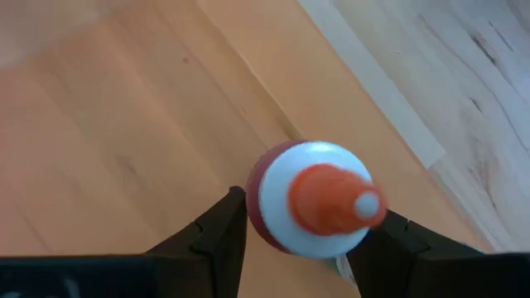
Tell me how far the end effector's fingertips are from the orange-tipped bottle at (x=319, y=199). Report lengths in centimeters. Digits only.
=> 4.8
